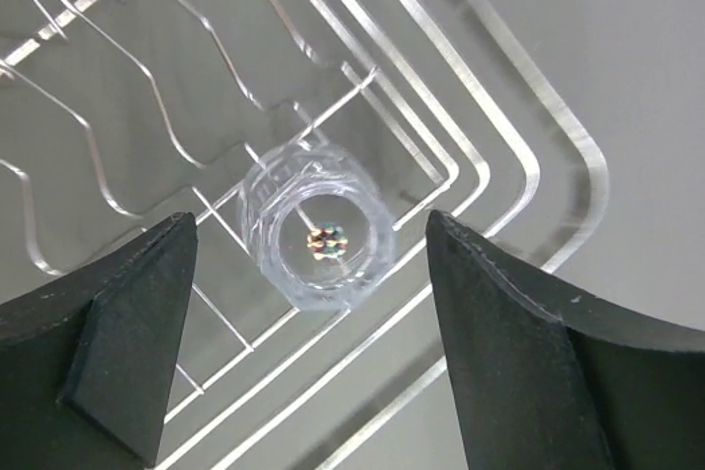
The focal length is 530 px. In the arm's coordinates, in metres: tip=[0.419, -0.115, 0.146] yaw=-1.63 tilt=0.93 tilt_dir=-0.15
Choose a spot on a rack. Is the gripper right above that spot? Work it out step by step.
Rack: pixel (501, 124)
Spot straight below the gripper: (301, 219)
Error right in the picture ≈ 0.115 m
Error up in the picture ≈ 0.043 m
Picture right, in the arm's axes = (cos(yaw), sin(yaw)) = (cos(-1.63), sin(-1.63)) = (-0.059, -0.998)
Picture up, in the arm's axes = (-sin(yaw), cos(yaw)) = (0.998, -0.059)
Move = error right × picture right + error up × picture up = 0.115 × (-0.059, -0.998) + 0.043 × (0.998, -0.059) = (0.036, -0.117) m
Goal = tip + move = (0.419, -0.115) + (0.036, -0.117) = (0.455, -0.232) m
Distance to move = √(0.036² + (-0.117)²) = 0.122 m
Lined up (within 0.02 m)? 0.122 ≥ 0.02, so no
